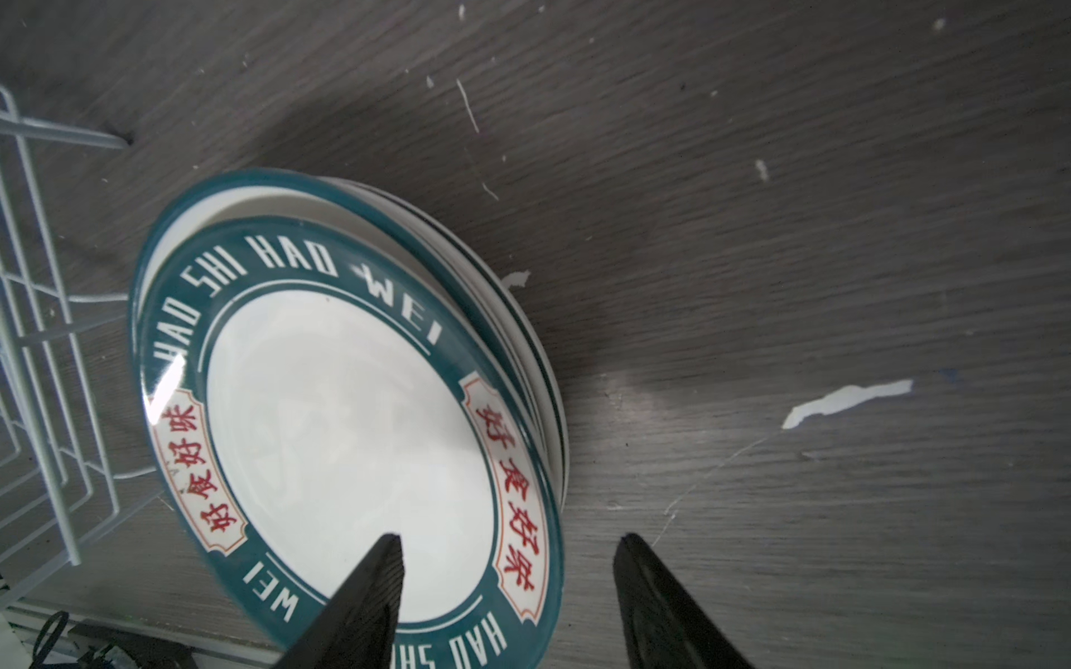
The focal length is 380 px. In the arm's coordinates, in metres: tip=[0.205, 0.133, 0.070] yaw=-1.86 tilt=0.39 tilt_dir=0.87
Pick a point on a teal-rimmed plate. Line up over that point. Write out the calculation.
Teal-rimmed plate: at (336, 428)
Going straight down, the gripper lands at: (531, 520)
Gap right in the image ≈ -0.080 m
Gap up in the image ≈ 0.003 m
Image right, in the arm's axes = (cos(yaw), sin(yaw)) = (cos(-1.86), sin(-1.86)) = (-0.285, -0.958)
Image up, in the arm's axes = (-sin(yaw), cos(yaw)) = (0.958, -0.285)
Move = gap right × image right + gap up × image up = -0.080 × (-0.285, -0.958) + 0.003 × (0.958, -0.285) = (0.026, 0.076) m
New position = tip + move = (0.205, 0.133) + (0.026, 0.076) = (0.231, 0.209) m
Distance to move = √(0.026² + 0.076²) = 0.080 m
Lined up already (within 0.02 m)? 0.080 ≥ 0.02, so no
